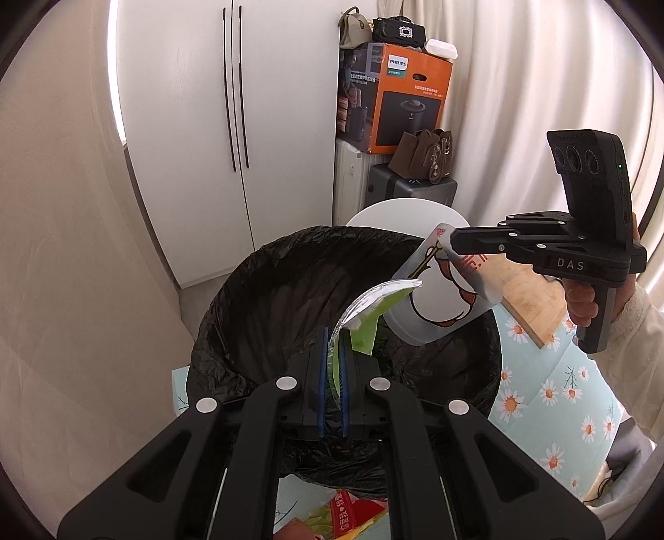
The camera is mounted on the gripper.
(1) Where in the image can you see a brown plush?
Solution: Brown plush not visible.
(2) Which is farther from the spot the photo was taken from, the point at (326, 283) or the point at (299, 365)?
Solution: point at (326, 283)
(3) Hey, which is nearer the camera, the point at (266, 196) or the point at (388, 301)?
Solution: point at (388, 301)
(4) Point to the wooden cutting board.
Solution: (527, 299)
